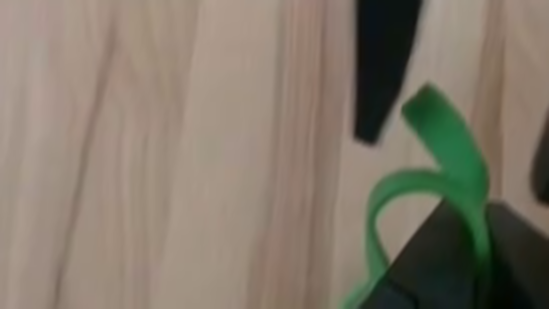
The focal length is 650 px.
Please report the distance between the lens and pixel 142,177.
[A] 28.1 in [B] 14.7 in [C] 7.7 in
C
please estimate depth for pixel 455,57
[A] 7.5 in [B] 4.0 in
A
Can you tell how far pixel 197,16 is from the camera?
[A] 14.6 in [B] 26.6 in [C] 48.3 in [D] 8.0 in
D
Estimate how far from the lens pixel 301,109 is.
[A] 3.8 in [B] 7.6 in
B
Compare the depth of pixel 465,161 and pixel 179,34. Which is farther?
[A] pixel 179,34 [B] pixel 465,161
A
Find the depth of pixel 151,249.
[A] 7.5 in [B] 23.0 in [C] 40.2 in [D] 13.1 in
A
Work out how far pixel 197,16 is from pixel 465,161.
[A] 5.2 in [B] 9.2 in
A
